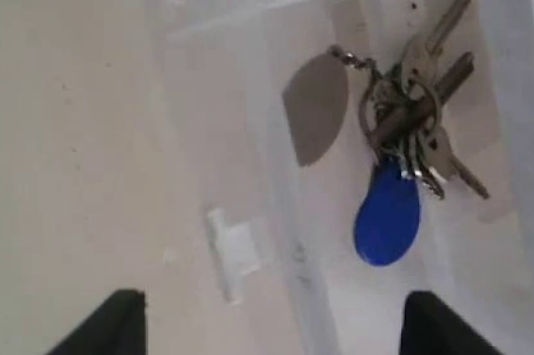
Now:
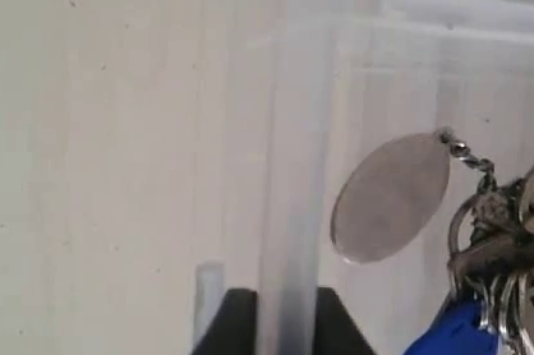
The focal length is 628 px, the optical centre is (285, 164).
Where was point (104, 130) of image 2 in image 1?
out of view
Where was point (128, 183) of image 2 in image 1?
out of view
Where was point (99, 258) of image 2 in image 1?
out of view
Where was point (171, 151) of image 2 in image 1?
out of view
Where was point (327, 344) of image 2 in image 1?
on the gripper
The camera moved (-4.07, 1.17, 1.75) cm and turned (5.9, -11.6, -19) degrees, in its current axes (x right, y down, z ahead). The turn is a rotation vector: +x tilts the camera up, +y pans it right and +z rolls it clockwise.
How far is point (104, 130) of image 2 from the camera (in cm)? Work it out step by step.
Same point in image 1: out of view, so can't triangulate
Depth: about 28.4 cm
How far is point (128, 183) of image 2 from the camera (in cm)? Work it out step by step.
Same point in image 1: out of view, so can't triangulate
Depth: about 29.0 cm
